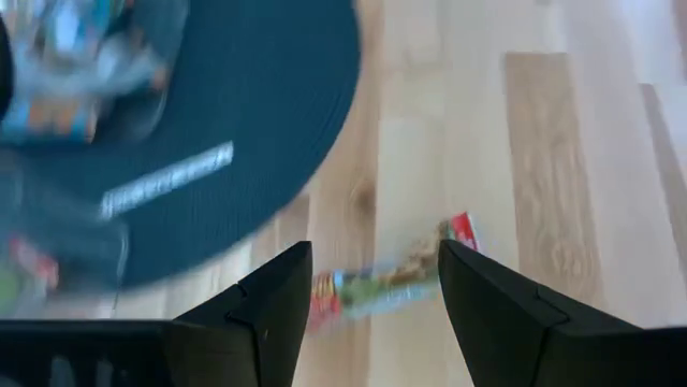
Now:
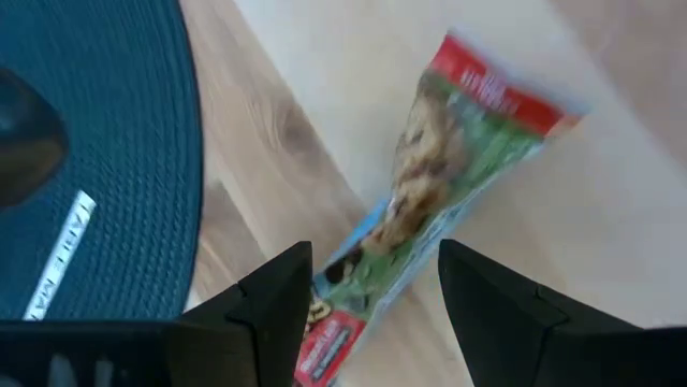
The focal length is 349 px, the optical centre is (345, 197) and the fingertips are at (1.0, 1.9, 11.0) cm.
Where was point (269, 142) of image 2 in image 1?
[349, 197]
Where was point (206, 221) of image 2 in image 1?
[287, 211]
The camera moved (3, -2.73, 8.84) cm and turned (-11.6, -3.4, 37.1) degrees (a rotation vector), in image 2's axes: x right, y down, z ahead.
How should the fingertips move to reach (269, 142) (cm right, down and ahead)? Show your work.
In image 1: (349, 197)
Lens distortion: small
With the camera's turn undone = (349, 197) rotated by (11.6, 3.4, -37.1) degrees = (345, 121)
Shift in x = 345 - 269 = 76 px
Pixels from centre = 345 - 345 = 0 px
Depth = (focal length * move right - pixels from centre * move ahead) / shift = (349 * 3 - 0 * 8.84) / 76 = (1047 - 0) / 76 = 1047 / 76 = 13.8 cm
Right of the camera = (x - centre x) * depth / focal length = (269 - 345) * 13.8 / 349 = -3.0 cm
Down from the camera = (y - centre y) * depth / focal length = (142 - 197) * 13.8 / 349 = -2.2 cm
Offset = (right, down, depth) - fingertips = (-3.0, -2.2, 13.8) - (1.0, 1.9, 11.0) = (-4.0, -4.1, 2.8) cm
Between the fingers? no
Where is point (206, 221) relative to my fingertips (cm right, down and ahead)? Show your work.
In image 1: (287, 211)
Lens distortion: small
With the camera's turn undone = (287, 211) rotated by (11.6, 3.4, -37.1) degrees = (305, 171)
Shift in x = 305 - 206 = 99 px
Pixels from centre = 305 - 345 = -40 px
Depth = (focal length * move right - pixels from centre * move ahead) / shift = (349 * 3 - (-40) * 8.84) / 99 = (1047 - (-353.6)) / 99 = 1400.6 / 99 = 14.1 cm
Right of the camera = (x - centre x) * depth / focal length = (206 - 345) * 14.1 / 349 = -5.6 cm
Down from the camera = (y - centre y) * depth / focal length = (221 - 197) * 14.1 / 349 = 1.0 cm
Offset = (right, down, depth) - fingertips = (-5.6, 1.0, 14.1) - (1.0, 1.9, 11.0) = (-6.6, -0.9, 3.1) cm
Between the fingers? no
